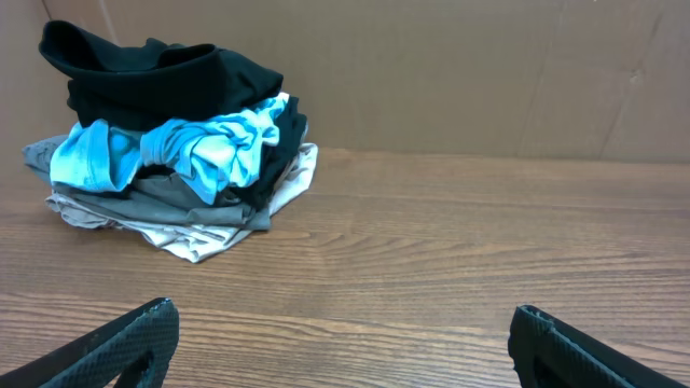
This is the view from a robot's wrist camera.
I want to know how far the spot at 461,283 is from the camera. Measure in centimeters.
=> 34.1 centimeters
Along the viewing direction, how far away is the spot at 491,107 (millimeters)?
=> 566 millimeters
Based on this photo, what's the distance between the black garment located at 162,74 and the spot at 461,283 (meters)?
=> 0.334 meters
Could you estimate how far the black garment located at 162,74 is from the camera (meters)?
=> 0.298 meters
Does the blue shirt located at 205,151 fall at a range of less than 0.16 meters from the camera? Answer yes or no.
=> no
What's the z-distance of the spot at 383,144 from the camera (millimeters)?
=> 616 millimeters
